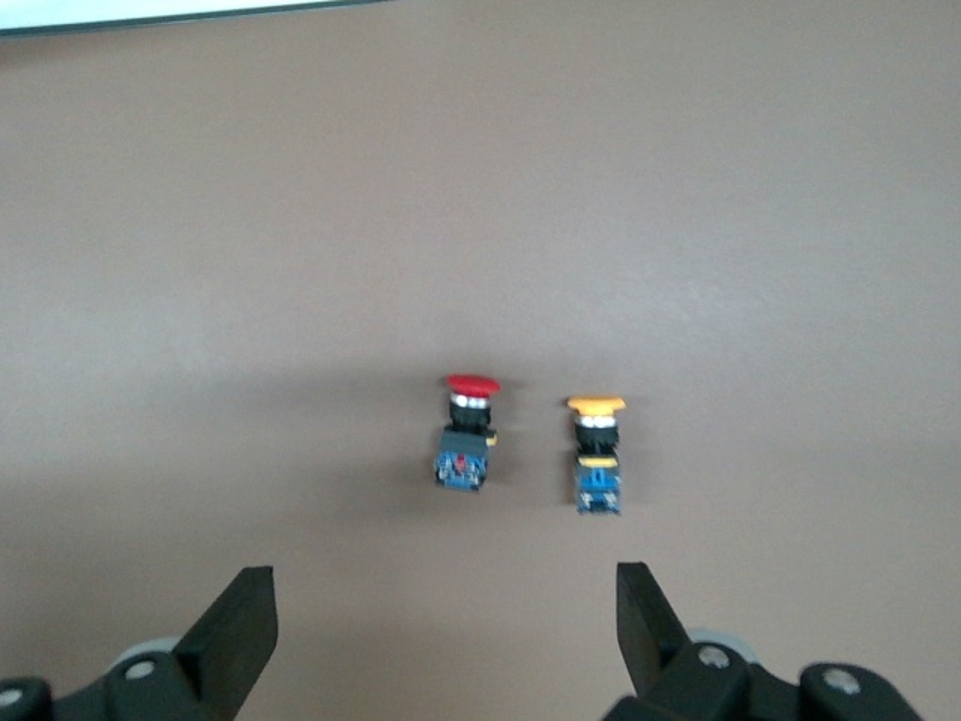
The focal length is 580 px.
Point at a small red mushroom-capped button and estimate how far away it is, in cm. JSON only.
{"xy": [478, 386], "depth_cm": 40.2}
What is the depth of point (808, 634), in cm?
41.1
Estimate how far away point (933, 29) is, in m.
0.382
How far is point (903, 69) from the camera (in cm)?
38.5
